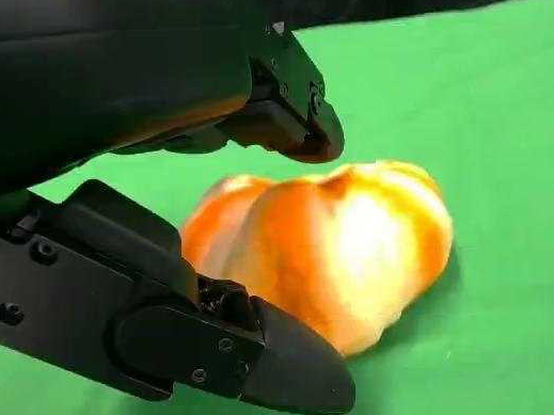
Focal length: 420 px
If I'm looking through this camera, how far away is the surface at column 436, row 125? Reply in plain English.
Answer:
Roughly 25.0 centimeters from the viewpoint.
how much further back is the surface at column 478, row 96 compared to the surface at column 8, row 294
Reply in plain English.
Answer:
Approximately 19.4 centimeters.
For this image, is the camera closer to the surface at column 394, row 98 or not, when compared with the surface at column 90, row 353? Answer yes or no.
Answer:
no
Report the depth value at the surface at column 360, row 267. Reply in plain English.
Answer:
The depth is 13.2 centimeters.
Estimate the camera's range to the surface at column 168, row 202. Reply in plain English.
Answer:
It's roughly 26.1 centimeters from the lens.
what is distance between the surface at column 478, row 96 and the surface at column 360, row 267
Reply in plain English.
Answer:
The distance is about 18.7 centimeters.
